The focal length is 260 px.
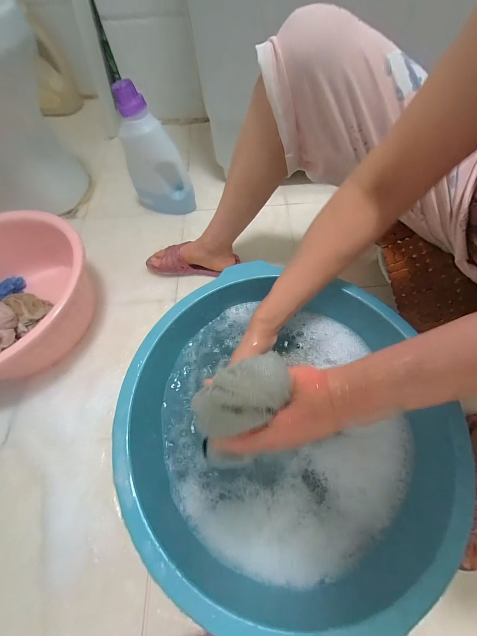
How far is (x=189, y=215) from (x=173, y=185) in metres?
0.09

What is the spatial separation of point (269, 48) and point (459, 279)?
446 mm

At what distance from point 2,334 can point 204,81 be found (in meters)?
0.73

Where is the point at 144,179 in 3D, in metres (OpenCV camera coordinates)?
(-0.246, -0.360, 0.657)

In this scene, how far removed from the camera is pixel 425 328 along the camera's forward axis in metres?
0.48

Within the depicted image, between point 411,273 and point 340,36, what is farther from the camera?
point 411,273

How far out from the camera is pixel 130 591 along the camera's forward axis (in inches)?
14.97

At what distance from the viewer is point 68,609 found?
1.223 feet

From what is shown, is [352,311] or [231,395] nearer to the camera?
[231,395]

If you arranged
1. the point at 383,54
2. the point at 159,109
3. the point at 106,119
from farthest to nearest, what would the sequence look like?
the point at 159,109 > the point at 106,119 > the point at 383,54

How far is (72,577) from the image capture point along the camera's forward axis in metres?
0.39

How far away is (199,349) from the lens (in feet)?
1.39

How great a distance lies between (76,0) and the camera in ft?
2.29

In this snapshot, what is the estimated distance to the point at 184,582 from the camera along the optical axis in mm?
240

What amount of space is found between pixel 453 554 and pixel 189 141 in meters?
1.10

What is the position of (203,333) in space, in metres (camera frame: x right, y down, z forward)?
(-0.058, 0.026, 0.428)

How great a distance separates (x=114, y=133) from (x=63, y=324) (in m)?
0.87

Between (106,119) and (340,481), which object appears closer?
(340,481)

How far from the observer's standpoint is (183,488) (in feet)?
1.11

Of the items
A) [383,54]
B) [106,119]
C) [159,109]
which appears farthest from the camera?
[159,109]

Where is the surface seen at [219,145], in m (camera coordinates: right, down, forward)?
(-0.050, -0.451, 0.656)

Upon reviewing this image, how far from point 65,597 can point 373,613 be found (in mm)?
422

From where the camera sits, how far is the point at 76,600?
0.38 m
